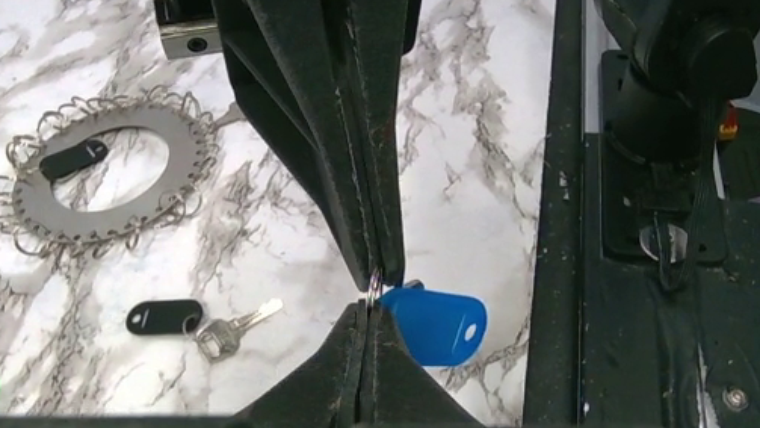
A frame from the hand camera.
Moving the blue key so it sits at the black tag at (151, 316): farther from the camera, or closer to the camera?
Farther.

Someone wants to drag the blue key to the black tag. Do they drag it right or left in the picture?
Left.

